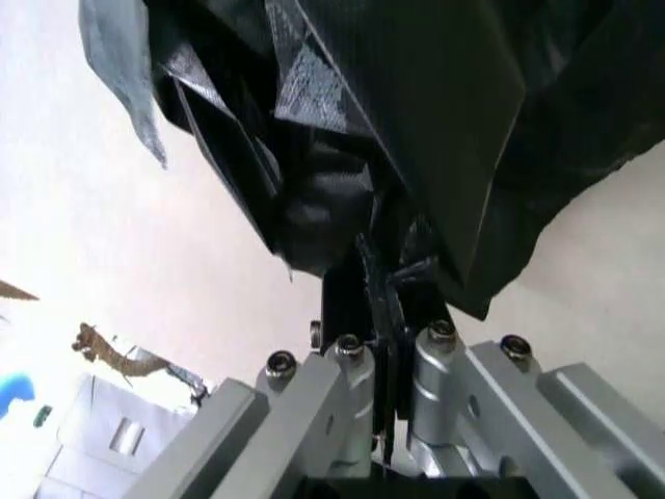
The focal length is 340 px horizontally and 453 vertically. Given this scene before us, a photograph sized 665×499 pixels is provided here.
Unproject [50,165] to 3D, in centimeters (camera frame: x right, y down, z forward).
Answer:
(-32.0, -7.1, 38.2)

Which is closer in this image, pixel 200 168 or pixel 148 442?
pixel 200 168

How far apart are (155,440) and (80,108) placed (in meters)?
0.911

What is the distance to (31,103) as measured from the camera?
0.341m

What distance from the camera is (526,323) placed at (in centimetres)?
36.9

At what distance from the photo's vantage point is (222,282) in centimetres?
43.6

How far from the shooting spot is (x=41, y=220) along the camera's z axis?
43.6cm

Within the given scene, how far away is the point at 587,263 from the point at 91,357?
115.1 cm

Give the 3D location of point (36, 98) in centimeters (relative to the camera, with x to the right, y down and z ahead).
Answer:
(-29.5, -11.3, 33.7)

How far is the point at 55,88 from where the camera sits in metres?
0.327

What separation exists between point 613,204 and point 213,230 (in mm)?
385

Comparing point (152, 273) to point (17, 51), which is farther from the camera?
point (152, 273)

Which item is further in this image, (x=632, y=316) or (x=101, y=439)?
(x=101, y=439)

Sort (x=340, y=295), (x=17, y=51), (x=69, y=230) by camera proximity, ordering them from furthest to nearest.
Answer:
(x=69, y=230) → (x=17, y=51) → (x=340, y=295)

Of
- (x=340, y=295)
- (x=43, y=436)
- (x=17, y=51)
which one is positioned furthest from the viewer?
(x=43, y=436)

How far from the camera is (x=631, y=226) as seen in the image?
28.5 cm

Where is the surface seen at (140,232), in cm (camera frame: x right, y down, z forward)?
(-23.3, -1.6, 41.4)

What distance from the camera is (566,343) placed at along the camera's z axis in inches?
14.72

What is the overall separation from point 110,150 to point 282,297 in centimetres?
22.4

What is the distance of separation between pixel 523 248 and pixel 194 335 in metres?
0.455

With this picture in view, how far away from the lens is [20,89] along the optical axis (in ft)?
1.099

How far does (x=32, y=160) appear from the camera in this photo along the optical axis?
38.2 cm

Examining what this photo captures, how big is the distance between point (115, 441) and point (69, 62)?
95.2 cm
